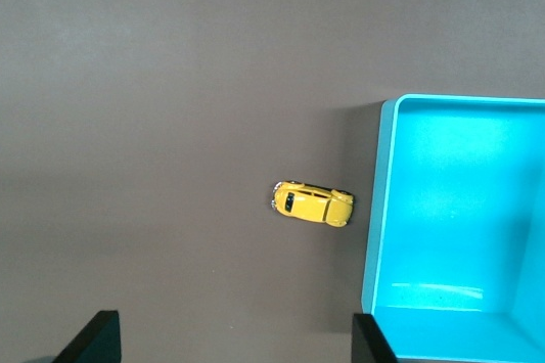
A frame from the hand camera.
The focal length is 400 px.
The yellow beetle car at (x=315, y=203) lies roughly 14.2 inches from the fingertips.
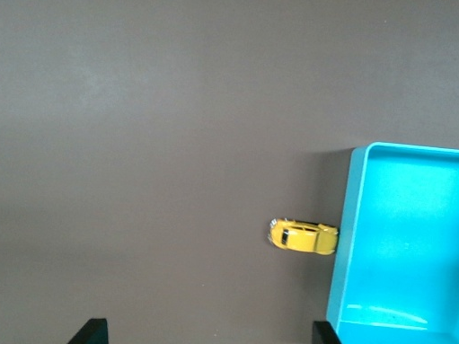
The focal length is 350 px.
The yellow beetle car at (x=295, y=235) lies roughly 15.5 inches from the fingertips.
